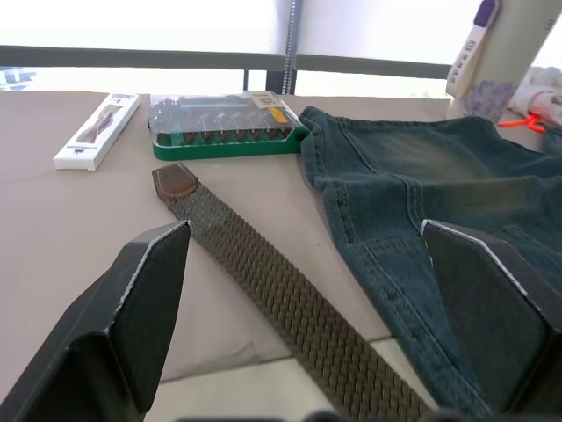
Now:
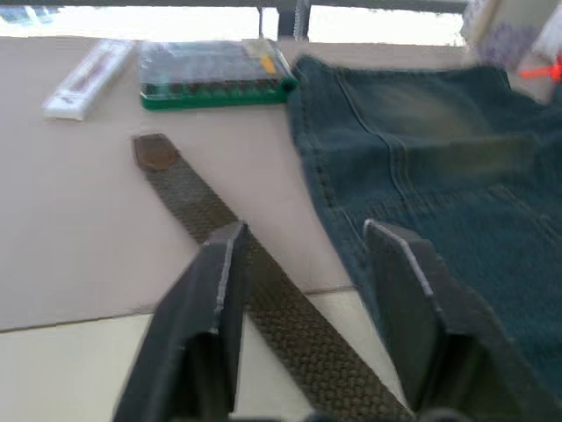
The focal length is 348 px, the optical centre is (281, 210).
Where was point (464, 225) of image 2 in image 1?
hidden
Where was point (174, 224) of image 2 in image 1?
[203, 271]
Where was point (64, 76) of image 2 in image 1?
[73, 127]
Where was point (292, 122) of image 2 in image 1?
[307, 169]
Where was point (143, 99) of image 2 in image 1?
[156, 148]
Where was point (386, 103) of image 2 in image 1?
[390, 151]
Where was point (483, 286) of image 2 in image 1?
hidden
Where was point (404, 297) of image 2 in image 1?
on the gripper
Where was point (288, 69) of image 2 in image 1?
[297, 119]
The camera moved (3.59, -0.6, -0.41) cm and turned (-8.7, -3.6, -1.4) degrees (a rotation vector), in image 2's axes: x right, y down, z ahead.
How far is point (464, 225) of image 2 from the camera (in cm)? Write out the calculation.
In image 1: hidden, so can't triangulate
Estimated depth ≈ 24.6 cm
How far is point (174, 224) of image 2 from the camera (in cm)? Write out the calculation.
In image 1: (203, 271)
Lens distortion: small
Corrected for the turn = (203, 271) rotated by (8.7, 3.6, 1.4) degrees = (226, 216)
Shift in x = 226 − 174 = 52 px
Pixels from centre = 226 − 281 = -55 px
Depth = (focal length × move right − pixels from centre × move ahead) ÷ shift = (348 × 3.59 − (-55) × (-0.41)) ÷ 52 = (1249.32 − 22.55) ÷ 52 = 1226.77 ÷ 52 = 23.6 cm
